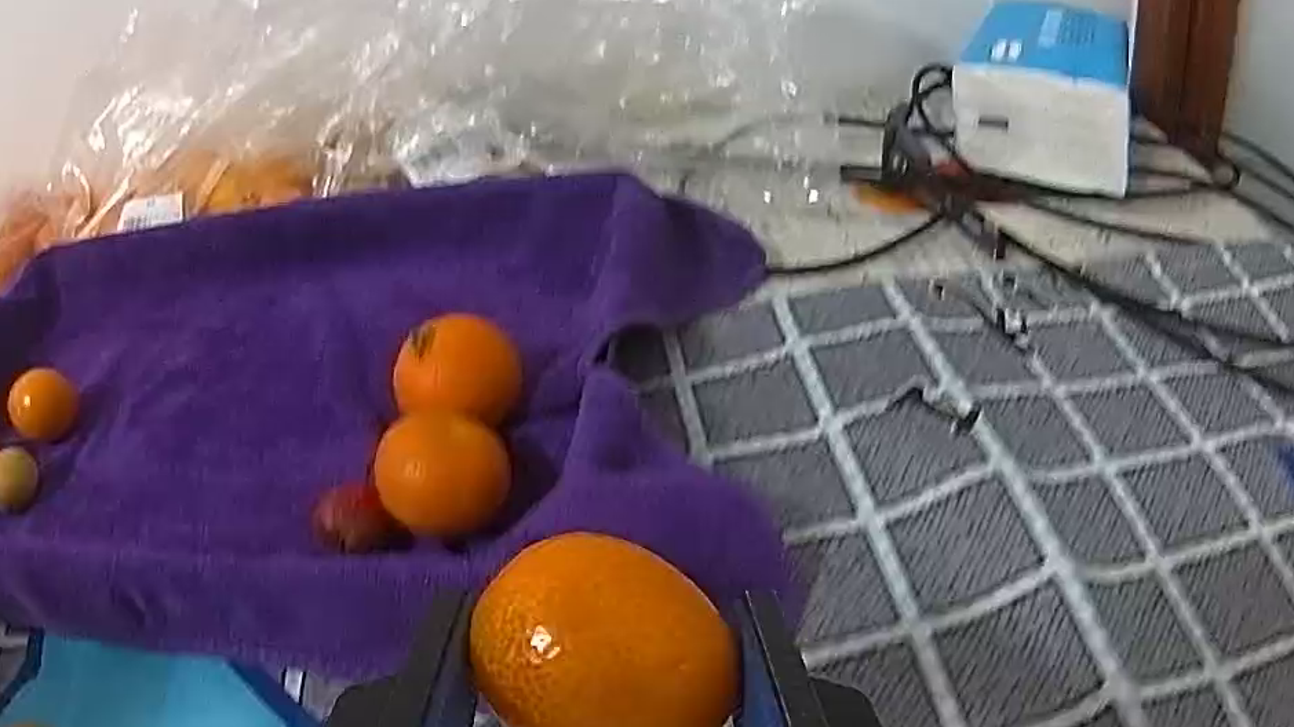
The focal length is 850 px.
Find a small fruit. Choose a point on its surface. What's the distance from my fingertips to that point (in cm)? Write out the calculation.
Where the fingertips would meet: pixel (612, 631), depth ≈ 12.9 cm
Small fruit: pixel (437, 463), depth ≈ 23.4 cm
Ahead = object depth - fingertip depth = 23.4 - 12.9 = 10.5 cm
Right of the fingertips ≈ -4.8 cm
Down from the fingertips ≈ -1.8 cm
Distance = sqrt(ahead^2 + right^2 + down^2) = sqrt(10.5^2 + (-4.8)^2 + (-1.8)^2) = 11.7 cm
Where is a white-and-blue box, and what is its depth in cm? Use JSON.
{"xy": [1042, 79], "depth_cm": 33.3}
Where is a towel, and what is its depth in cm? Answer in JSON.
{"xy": [230, 351], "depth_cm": 34.2}
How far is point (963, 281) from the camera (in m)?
0.308
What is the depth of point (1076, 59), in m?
0.340
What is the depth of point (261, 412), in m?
0.307
